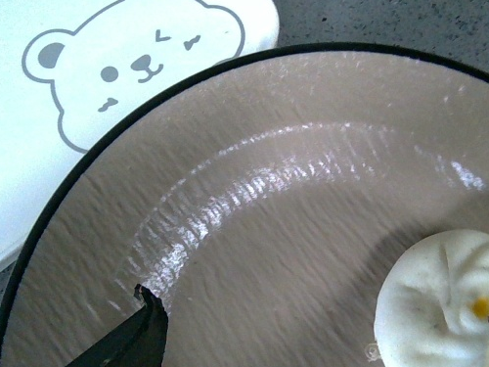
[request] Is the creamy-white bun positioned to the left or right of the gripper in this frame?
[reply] Looks like right.
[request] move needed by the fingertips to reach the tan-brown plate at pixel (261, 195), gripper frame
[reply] Approximately 2.0 centimeters to the left, 0.4 centimeters up and 6.4 centimeters forward.
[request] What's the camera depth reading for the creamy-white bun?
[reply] Roughly 11.8 centimeters from the viewpoint.
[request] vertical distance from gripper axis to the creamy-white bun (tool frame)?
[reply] Moving 1.9 centimeters down aligns it.
